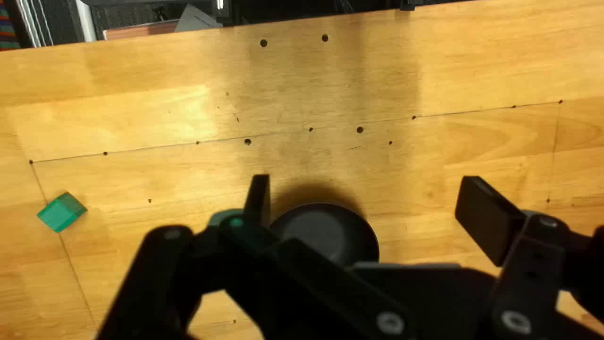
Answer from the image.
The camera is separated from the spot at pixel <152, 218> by 51.0 cm.
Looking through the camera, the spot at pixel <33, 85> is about 45.9 cm away.
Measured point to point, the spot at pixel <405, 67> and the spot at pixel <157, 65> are 32.8 cm apart.
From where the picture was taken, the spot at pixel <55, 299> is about 53.5 cm away.
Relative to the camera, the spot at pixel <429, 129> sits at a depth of 48.7 cm.
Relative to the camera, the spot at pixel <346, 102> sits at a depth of 47.5 cm.
